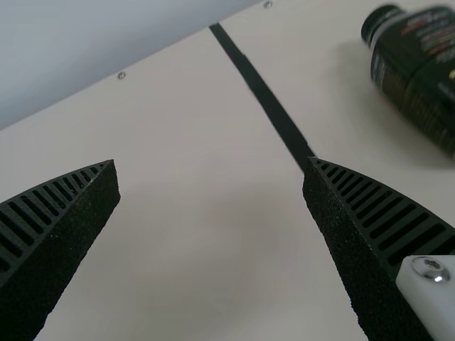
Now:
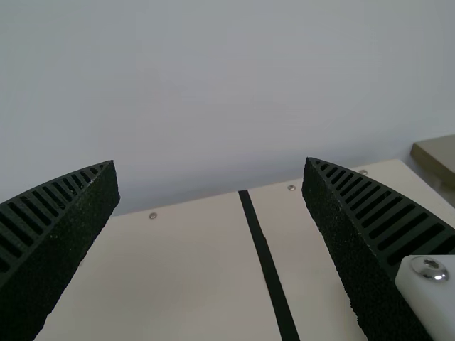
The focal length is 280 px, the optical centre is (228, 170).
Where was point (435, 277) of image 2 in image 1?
on the gripper
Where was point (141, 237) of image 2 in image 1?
[111, 96]
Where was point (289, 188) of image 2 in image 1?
[265, 5]
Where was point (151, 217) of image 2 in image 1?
[118, 78]
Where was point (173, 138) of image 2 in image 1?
out of view
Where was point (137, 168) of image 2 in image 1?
[87, 28]
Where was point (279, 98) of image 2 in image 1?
out of view
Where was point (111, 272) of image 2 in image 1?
[87, 133]
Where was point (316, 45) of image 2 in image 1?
out of view
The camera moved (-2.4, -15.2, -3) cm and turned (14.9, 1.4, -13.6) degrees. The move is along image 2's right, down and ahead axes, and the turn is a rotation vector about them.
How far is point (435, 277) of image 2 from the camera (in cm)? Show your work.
In image 1: it moves with the camera, so can't triangulate
Depth by eye ≈ 5.6 cm
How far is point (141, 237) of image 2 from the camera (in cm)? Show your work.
In image 1: (111, 96)
Lens distortion: small
Corrected for the turn = (111, 96) rotated by (-14.9, -1.4, 13.6) degrees = (120, 144)
Disparity in y = 144 − 237 = -93 px
Pixels from centre = 144 − 170 = -26 px
Depth = (focal length × move down − pixels from centre × move ahead) ÷ disparity = (280 × (-15.2) − (-26) × (-3)) ÷ (-93) = (-4256 − 78) ÷ (-93) = -4334 ÷ (-93) = 46.6 cm
